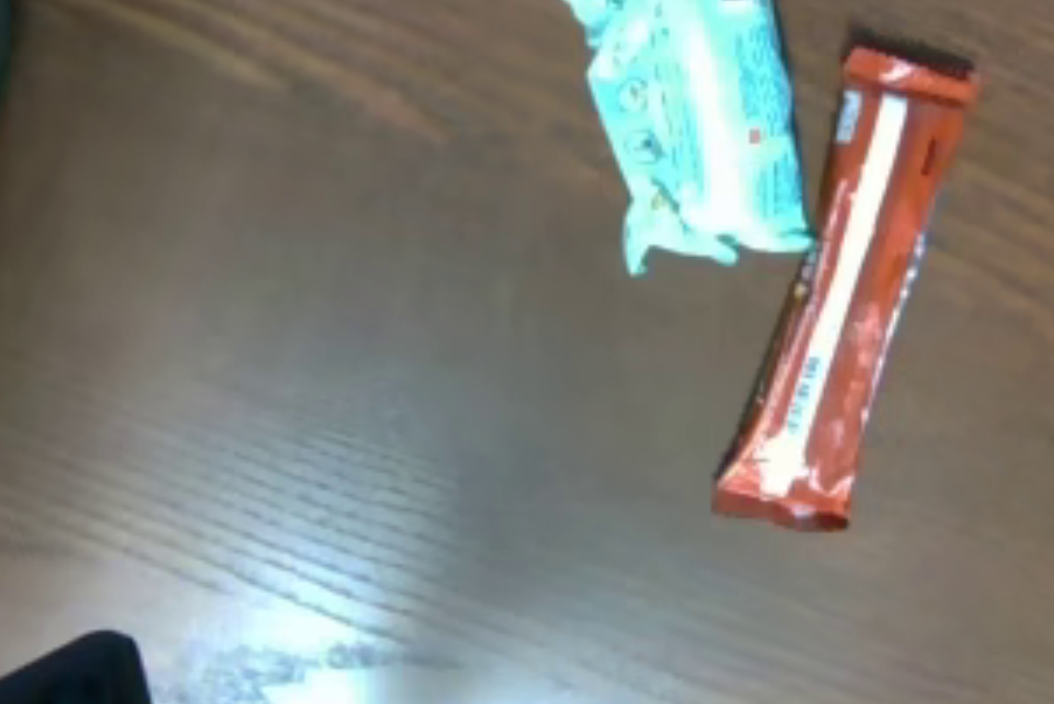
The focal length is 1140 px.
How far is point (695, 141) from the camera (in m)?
0.39
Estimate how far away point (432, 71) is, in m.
0.42
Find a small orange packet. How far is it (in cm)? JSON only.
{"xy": [905, 103], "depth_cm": 41.7}
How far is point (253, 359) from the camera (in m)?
0.41
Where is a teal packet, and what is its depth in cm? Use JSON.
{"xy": [670, 8], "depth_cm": 38.5}
